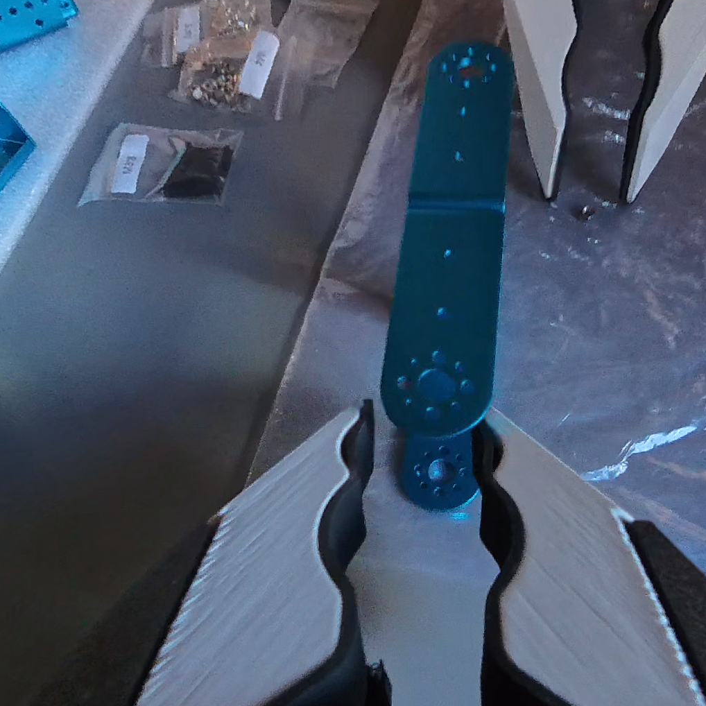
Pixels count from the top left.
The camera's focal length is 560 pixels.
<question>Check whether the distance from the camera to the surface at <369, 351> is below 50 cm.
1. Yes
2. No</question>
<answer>1</answer>
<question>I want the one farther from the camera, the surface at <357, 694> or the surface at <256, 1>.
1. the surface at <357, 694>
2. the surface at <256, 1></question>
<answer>2</answer>
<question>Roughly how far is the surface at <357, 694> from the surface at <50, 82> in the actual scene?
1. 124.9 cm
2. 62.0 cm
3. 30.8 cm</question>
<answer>3</answer>
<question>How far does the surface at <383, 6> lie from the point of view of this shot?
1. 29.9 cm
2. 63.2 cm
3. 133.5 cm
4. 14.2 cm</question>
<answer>1</answer>
